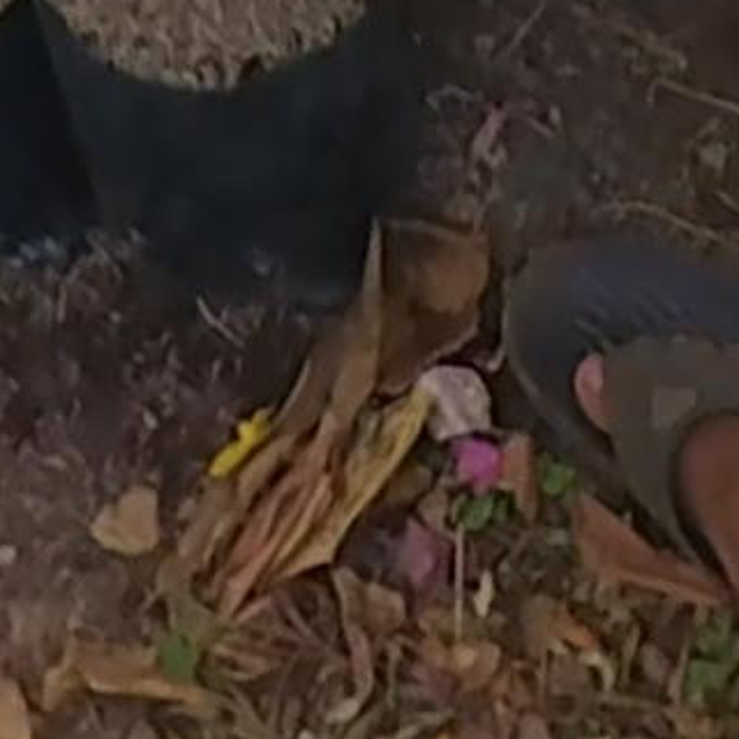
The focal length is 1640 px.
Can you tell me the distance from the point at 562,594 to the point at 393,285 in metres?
0.16

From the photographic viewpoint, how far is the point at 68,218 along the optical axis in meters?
0.77

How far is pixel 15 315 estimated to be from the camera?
77.9 centimetres

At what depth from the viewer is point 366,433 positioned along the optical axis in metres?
0.73

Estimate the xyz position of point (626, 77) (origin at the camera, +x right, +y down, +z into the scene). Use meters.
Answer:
(0.127, -0.144, 0.808)

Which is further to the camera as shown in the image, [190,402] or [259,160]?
[190,402]

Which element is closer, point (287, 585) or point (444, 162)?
point (287, 585)

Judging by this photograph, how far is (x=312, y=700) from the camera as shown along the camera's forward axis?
2.265 ft

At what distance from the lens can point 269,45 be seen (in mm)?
637

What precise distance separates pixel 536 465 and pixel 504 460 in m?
0.01

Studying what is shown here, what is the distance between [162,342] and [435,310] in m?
0.13

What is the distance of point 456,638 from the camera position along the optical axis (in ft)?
2.26

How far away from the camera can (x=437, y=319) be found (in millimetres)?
746

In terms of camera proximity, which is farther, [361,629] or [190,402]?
[190,402]

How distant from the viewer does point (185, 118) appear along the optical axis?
2.067 feet

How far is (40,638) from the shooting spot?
72.2 cm

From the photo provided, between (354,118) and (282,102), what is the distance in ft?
0.17

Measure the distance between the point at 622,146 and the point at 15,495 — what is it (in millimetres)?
329

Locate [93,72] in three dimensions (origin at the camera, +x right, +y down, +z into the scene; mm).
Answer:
(-106, -114, 638)

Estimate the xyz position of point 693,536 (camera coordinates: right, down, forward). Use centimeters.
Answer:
(13.3, 6.8, 66.2)

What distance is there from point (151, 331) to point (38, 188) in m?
0.10
